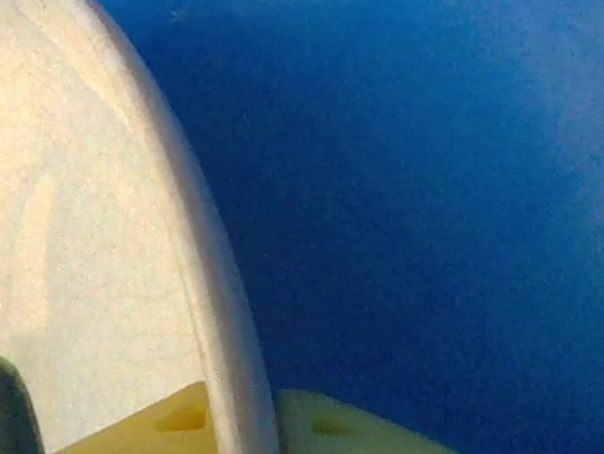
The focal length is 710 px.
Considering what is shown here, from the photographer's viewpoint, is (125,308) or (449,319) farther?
(125,308)

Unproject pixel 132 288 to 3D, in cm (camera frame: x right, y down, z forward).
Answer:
(-3.2, 1.1, 13.2)

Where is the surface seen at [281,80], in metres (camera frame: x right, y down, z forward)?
(-0.003, -0.023, 0.111)

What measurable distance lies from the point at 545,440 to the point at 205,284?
49mm

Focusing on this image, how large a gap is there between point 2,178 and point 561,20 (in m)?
0.120

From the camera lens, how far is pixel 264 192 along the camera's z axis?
0.117 meters

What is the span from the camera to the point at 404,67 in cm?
9.6

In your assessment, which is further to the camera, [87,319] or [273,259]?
[87,319]

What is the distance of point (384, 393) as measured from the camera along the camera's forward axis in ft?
0.349

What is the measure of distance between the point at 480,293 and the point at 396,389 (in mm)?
21

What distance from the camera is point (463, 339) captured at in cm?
9.6

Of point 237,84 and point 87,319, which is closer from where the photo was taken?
point 237,84

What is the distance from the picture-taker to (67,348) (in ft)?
0.498

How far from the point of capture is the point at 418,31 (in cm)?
9.4

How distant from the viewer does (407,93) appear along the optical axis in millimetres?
96

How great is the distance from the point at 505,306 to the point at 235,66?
0.188ft

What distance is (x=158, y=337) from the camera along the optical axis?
0.129 m

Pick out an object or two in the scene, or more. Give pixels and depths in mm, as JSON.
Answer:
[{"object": "blue bin", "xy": [547, 9], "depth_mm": 82}, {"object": "cream plate", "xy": [67, 245], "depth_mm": 146}]
